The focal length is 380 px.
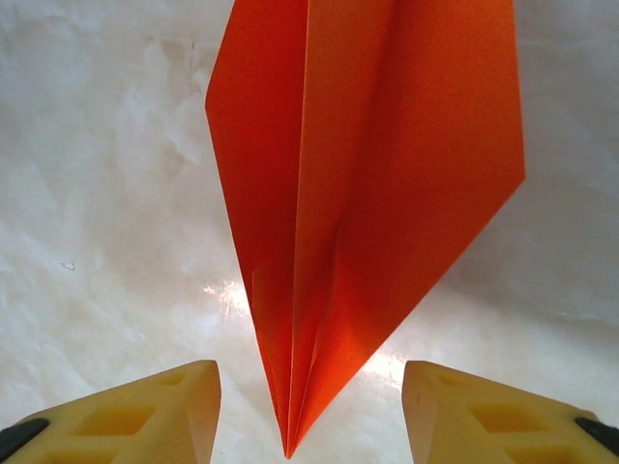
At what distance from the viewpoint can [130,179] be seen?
14.9cm

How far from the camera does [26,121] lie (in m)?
0.158

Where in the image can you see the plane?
(358,193)

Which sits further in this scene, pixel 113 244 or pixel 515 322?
pixel 113 244

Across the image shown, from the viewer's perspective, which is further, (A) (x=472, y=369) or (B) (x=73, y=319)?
(B) (x=73, y=319)

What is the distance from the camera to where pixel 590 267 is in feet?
0.363

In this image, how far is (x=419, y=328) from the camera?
128 millimetres

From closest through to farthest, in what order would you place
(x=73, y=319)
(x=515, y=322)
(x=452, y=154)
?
(x=452, y=154), (x=515, y=322), (x=73, y=319)

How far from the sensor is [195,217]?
0.472ft

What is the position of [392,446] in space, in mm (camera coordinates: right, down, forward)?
(30, 77, 139)

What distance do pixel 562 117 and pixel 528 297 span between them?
0.054 metres

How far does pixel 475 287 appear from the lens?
0.396 feet

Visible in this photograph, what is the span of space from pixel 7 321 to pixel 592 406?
0.803 feet

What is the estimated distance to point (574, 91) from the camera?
4.09 inches

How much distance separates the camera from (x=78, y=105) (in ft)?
0.490

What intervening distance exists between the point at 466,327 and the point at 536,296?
0.023 metres

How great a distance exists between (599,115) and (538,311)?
59 millimetres

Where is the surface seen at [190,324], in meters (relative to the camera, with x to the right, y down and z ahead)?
(-0.048, 0.036, 0.154)
